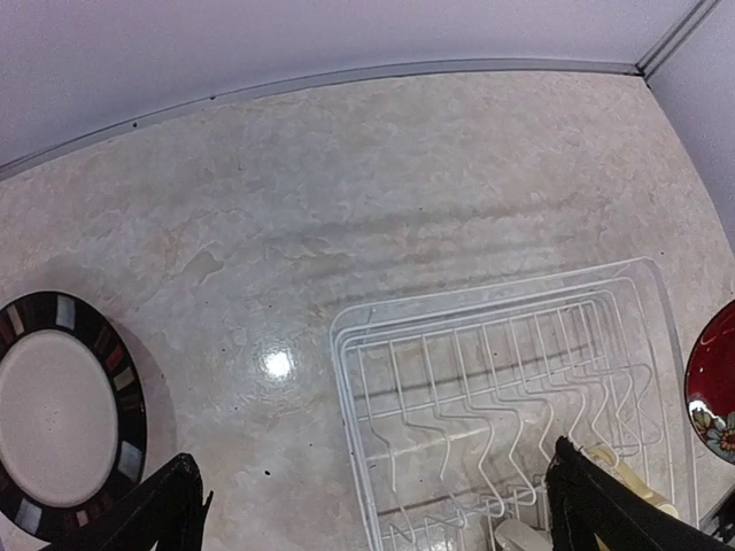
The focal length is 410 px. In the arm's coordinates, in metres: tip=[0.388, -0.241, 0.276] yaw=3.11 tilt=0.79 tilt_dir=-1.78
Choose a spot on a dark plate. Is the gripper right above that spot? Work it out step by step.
Dark plate: pixel (44, 310)
Going straight down, the gripper lands at: (323, 427)
Error right in the image ~ -0.260 m
Error up in the image ~ 0.086 m
Image right, in the arm's axes = (cos(yaw), sin(yaw)) = (cos(3.11), sin(3.11)) = (-1.000, 0.032)
Image up, in the arm's axes = (-sin(yaw), cos(yaw)) = (-0.032, -1.000)
Move = error right * image right + error up * image up = -0.260 * (-1.000, 0.032) + 0.086 * (-0.032, -1.000) = (0.257, -0.094) m
New position = tip + move = (0.388, -0.241) + (0.257, -0.094) = (0.645, -0.335) m
Length of the move = sqrt(0.257**2 + (-0.094)**2) = 0.274 m
Lined up (within 0.02 m)? 0.274 >= 0.02, so no
